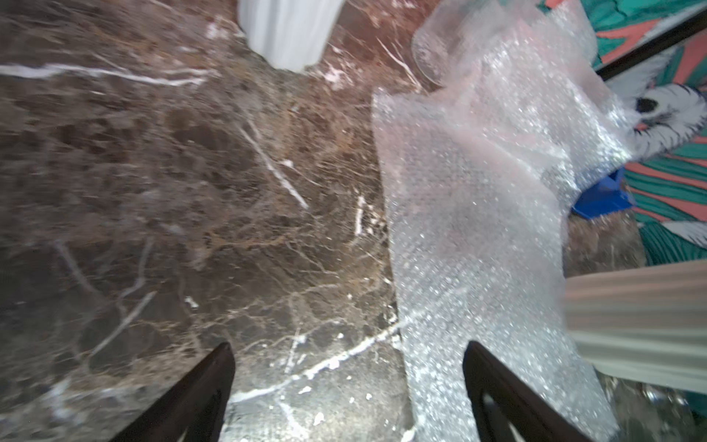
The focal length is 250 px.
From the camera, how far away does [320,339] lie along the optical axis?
20.4 cm

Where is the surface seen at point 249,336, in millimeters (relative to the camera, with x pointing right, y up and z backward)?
(-73, -84, -183)

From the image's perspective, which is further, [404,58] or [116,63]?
[404,58]

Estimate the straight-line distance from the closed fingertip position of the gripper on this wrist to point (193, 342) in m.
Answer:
0.131

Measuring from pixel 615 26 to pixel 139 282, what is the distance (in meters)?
0.916

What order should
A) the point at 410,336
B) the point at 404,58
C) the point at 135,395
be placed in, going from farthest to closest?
the point at 404,58, the point at 410,336, the point at 135,395

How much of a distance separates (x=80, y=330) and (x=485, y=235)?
1.242 feet

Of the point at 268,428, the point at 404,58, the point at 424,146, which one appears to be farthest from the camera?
the point at 404,58

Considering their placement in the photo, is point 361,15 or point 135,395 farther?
point 361,15

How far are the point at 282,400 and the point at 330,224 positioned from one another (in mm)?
133

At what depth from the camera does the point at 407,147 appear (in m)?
0.292

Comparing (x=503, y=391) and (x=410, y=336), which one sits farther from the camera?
(x=410, y=336)

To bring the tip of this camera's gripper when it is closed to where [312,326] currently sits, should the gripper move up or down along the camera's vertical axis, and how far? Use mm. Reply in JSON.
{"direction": "down", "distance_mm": 36}

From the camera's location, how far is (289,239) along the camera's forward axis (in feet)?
0.692

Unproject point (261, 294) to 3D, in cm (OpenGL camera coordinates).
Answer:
(-6.7, -5.8, -19.3)

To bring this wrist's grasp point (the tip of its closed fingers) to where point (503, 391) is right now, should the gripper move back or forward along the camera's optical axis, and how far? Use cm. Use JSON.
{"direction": "back", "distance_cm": 2.3}

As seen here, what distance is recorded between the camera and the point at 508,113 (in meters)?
0.393

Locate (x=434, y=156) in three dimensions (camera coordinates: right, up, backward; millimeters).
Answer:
(108, 67, -307)

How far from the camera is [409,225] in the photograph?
0.269 metres

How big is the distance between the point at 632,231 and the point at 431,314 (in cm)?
57.2

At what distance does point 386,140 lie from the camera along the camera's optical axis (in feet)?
0.919

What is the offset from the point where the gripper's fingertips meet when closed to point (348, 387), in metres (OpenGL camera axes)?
(0.001, -0.084, -0.110)

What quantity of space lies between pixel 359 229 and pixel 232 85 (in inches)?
6.54

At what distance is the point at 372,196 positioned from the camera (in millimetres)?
256

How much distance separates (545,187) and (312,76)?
381mm

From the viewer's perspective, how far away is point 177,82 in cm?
20.0

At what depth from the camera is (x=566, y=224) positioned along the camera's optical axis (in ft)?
1.340
